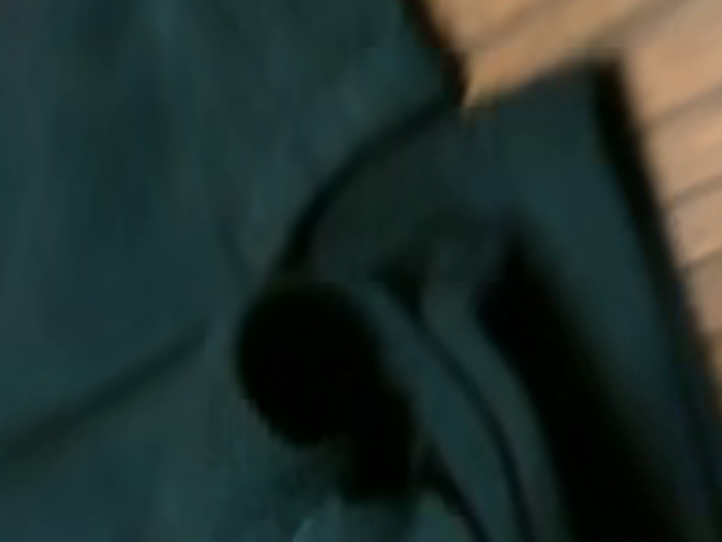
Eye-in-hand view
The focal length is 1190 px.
Ranking the surface at (379, 342) and the surface at (643, 437) by distance from the camera, which comes out farther?
=> surface at (379, 342)
What's the spatial distance between the surface at (379, 342) and the surface at (368, 518), in mm? Digits only.
=> 29
Give me the direct distance from the surface at (657, 492) to the surface at (89, 254). Report lengths in mm. Digits only.
=> 122
